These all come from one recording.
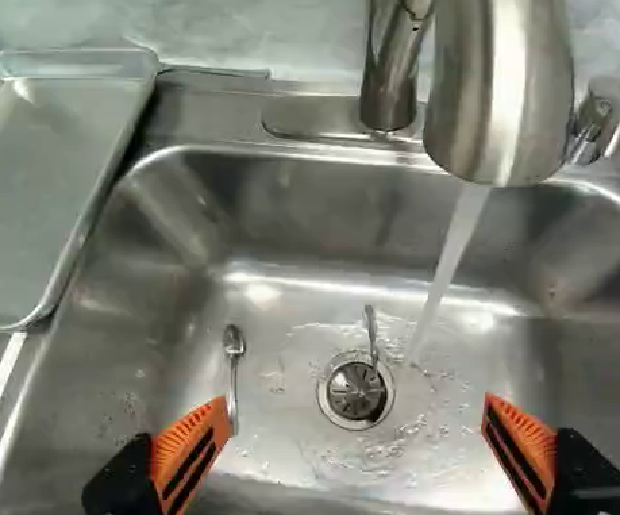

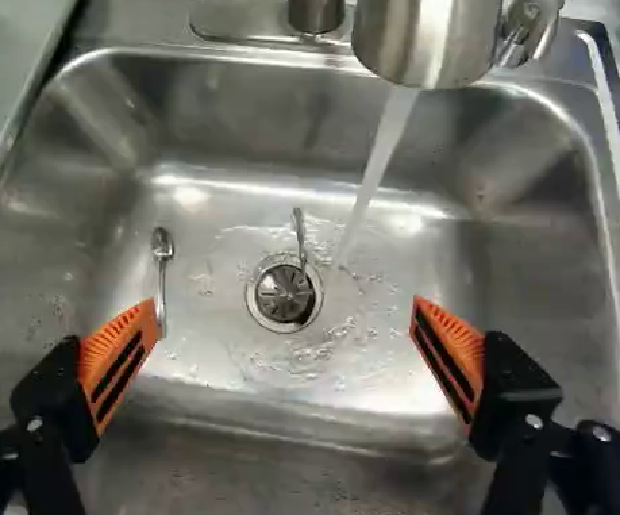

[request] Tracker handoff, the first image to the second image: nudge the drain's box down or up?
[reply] up
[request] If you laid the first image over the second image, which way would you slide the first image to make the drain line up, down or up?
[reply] up
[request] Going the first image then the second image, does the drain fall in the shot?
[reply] no
